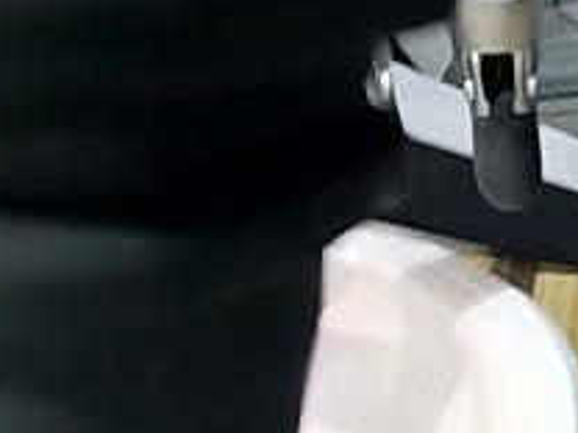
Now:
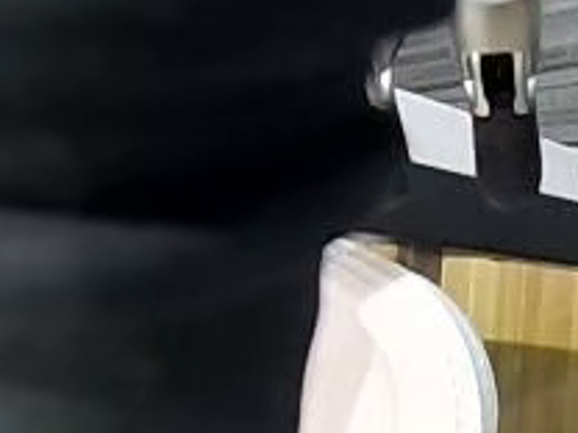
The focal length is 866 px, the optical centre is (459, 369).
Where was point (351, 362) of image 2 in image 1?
[434, 373]
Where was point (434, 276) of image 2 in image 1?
[530, 291]
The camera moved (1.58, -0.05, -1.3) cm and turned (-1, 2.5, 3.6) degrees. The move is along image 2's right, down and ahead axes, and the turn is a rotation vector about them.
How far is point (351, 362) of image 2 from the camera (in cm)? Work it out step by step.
Same point in image 1: (434, 373)
Lens distortion: small
With the camera's turn undone = (434, 373) rotated by (1, -2.5, -3.6) degrees = (396, 361)
Disparity in x = 396 - 351 = 45 px
Pixels from centre = 396 - 459 = -63 px
Depth = (focal length * move right - pixels from centre * move ahead) / disparity = (866 * 1.58 - (-63) * (-1.3)) / 45 = (1368.28 - 81.9) / 45 = 1286.38 / 45 = 28.6 cm
